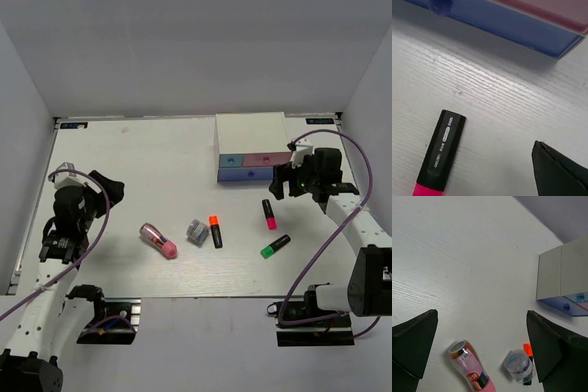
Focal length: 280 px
<question>Please tell me the depth of the pink-capped highlighter at (x=437, y=165) as seen from the camera. Use centimeters.</question>
<answer>24.4 centimetres.</answer>
<question>Give me the depth of the spot at pixel (x=483, y=93). Use centimeters.</question>
<answer>26.2 centimetres.</answer>
<question>which is deeper the spot at pixel (x=508, y=55) or the spot at pixel (x=551, y=43)</question>
<answer>The spot at pixel (x=508, y=55).</answer>
<question>Would you say the spot at pixel (x=507, y=33) lies more than 40 centimetres from where the camera is? Reply YES or NO.</question>
<answer>NO.</answer>
<question>Say how far the spot at pixel (x=551, y=43) is from the pink-capped highlighter at (x=437, y=165). Use centimeters.</question>
<answer>14.4 centimetres.</answer>
<question>What's the length of the vector from the spot at pixel (x=448, y=116) to the spot at pixel (x=509, y=175)? Use centimeters.</question>
<answer>7.9 centimetres.</answer>
<question>In this picture, how far from the camera is the spot at pixel (x=475, y=85)? Use centimeters.</question>
<answer>26.3 centimetres.</answer>
<question>What's the distance from my viewpoint to the spot at pixel (x=448, y=116)? Use centimeters.</question>
<answer>25.1 centimetres.</answer>
